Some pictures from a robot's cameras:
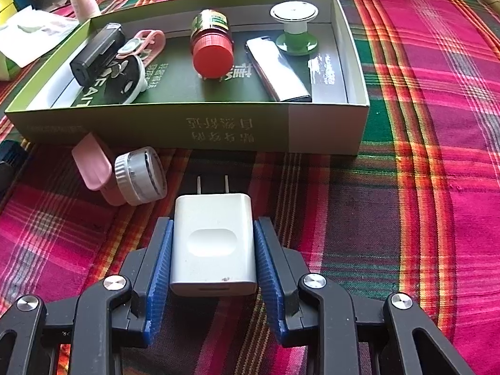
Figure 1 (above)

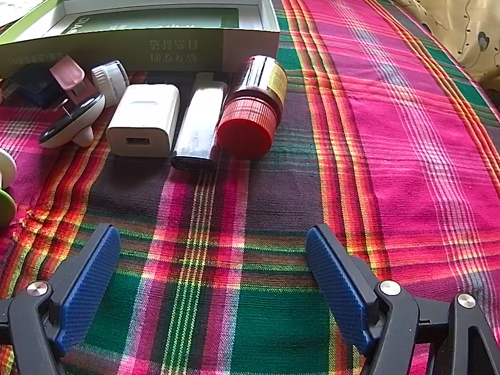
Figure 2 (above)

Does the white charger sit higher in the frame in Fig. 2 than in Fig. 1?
yes
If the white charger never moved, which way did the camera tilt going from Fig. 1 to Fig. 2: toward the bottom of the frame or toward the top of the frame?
toward the bottom of the frame
